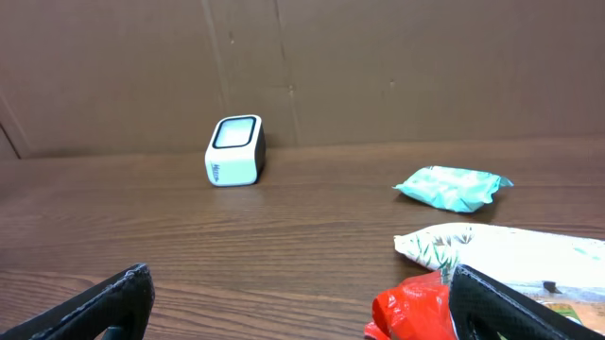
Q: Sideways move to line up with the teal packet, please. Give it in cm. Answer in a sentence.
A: Lining my fingers up with the teal packet takes a sideways move of 19.9 cm to the right.
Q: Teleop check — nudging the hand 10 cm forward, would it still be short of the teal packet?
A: yes
